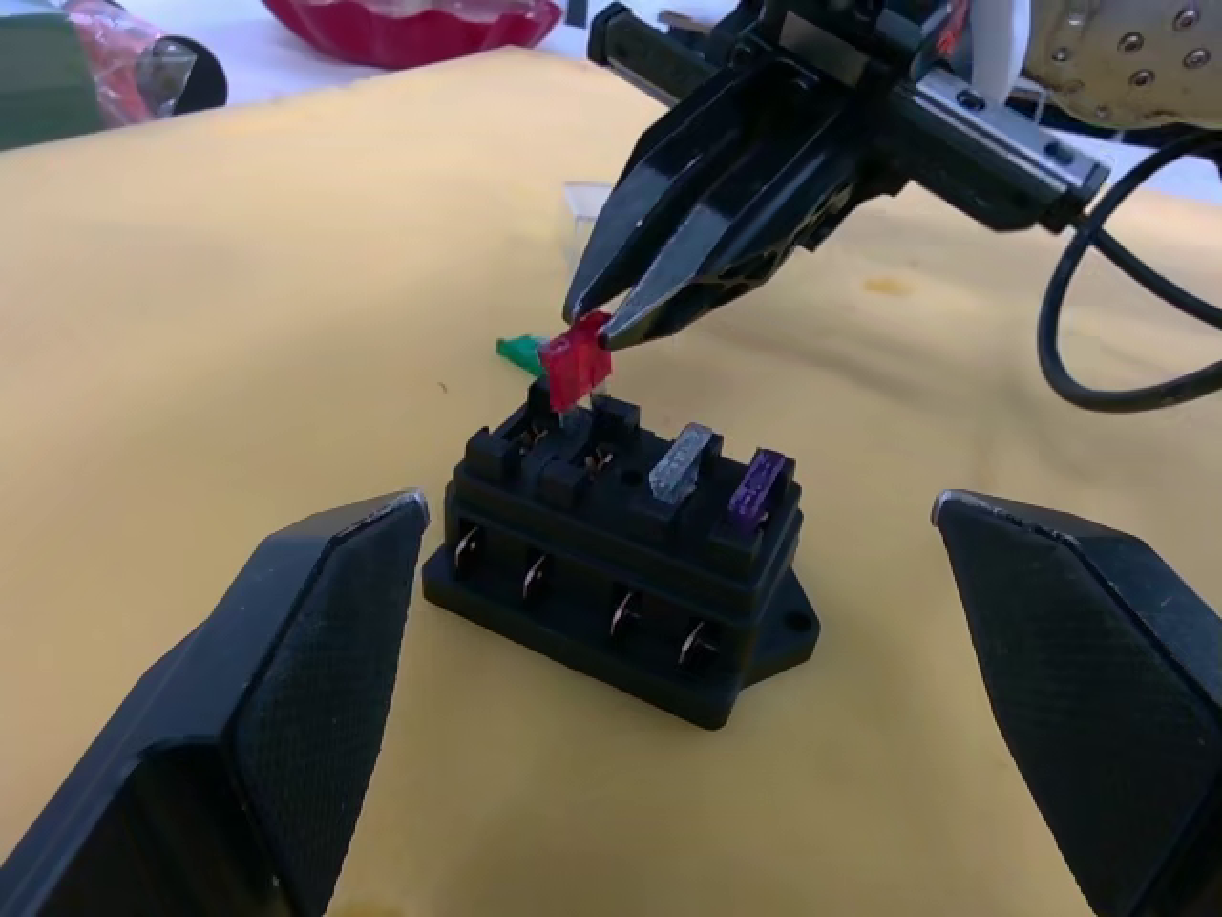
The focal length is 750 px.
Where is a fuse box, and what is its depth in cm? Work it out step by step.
Position in the image: (625, 564)
Endpoints: (461, 462), (818, 627)
Apparent size = sqrt((818 - 461)^2 + (627 - 462)^2) = 393 px
Real size: about 7.7 cm
Depth = focal length * real size / apparent size = 750 * 7.7 / 393 = 14.7 cm
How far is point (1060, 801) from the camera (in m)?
0.075
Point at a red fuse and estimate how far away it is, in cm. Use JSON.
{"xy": [571, 360], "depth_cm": 14.2}
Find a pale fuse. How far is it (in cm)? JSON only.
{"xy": [682, 463], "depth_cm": 13.7}
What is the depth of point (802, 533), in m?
0.178
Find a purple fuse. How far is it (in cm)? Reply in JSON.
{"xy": [758, 486], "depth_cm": 13.3}
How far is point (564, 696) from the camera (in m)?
0.139
